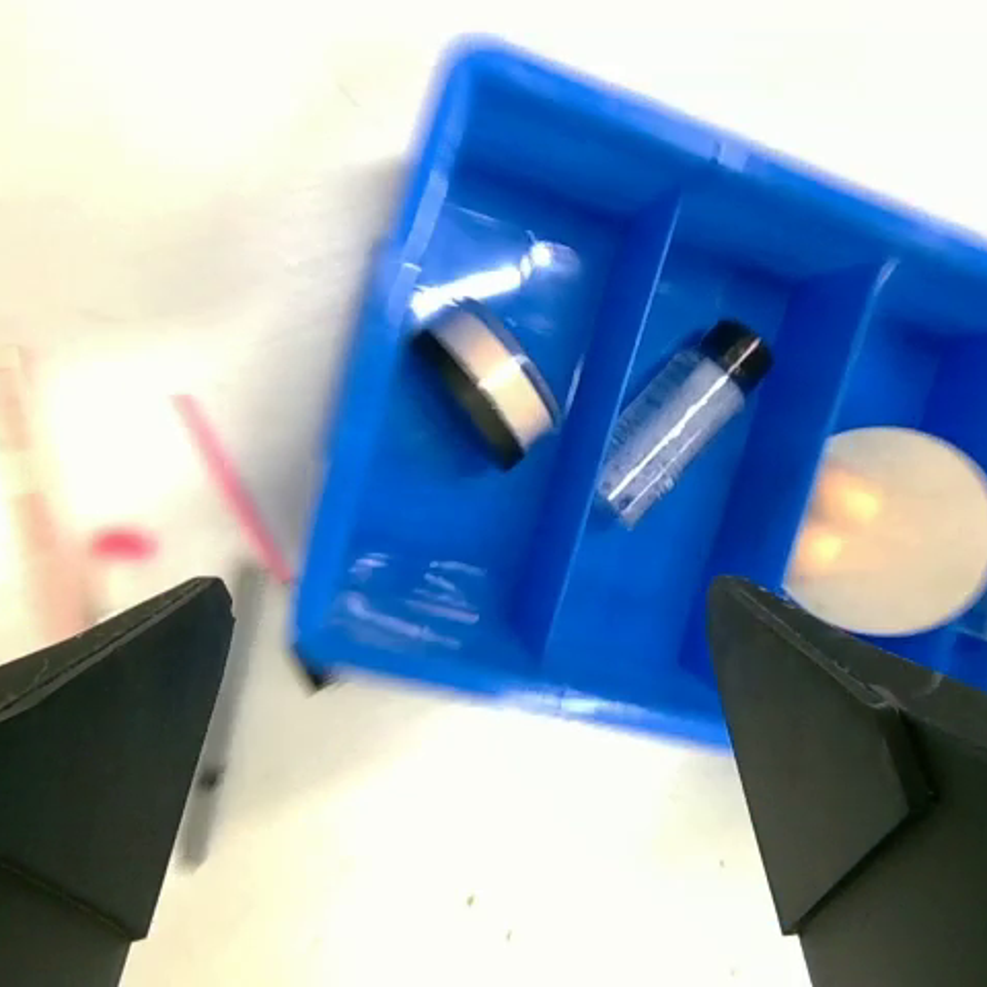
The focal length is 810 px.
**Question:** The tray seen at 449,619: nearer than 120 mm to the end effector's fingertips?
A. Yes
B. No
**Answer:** B.

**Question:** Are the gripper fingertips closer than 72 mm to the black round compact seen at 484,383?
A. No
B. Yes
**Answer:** A.

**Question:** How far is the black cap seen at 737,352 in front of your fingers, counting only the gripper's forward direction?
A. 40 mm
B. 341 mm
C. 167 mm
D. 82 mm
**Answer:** C.

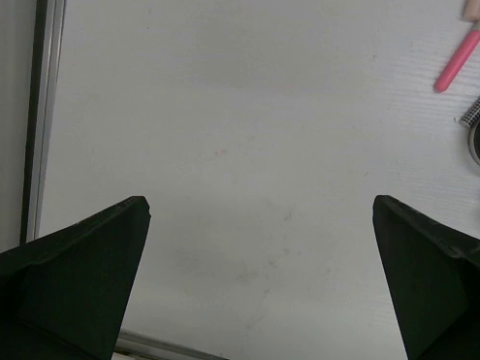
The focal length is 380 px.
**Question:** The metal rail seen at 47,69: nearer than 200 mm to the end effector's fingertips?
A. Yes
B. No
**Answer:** B.

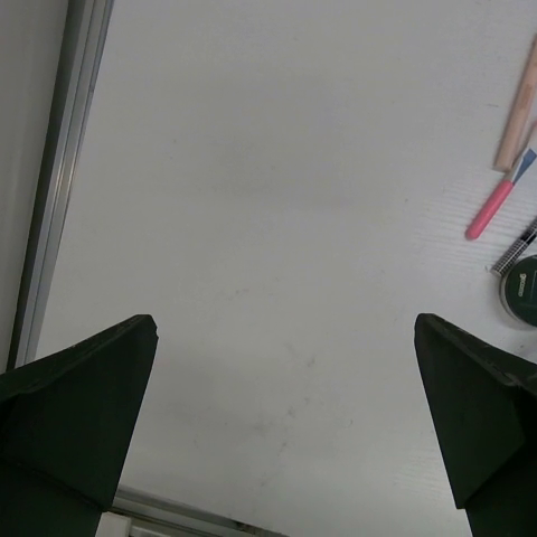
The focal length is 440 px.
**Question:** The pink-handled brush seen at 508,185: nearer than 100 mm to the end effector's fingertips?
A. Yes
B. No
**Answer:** B.

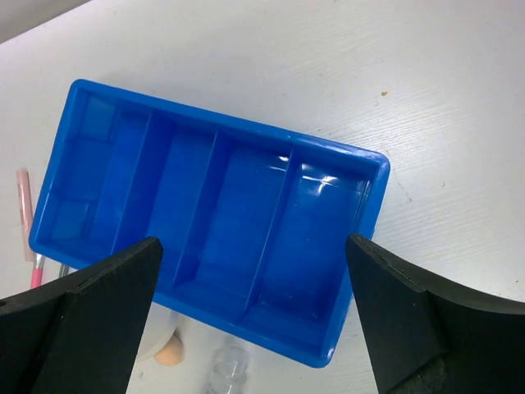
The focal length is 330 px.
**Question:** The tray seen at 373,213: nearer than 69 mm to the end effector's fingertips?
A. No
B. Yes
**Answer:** A.

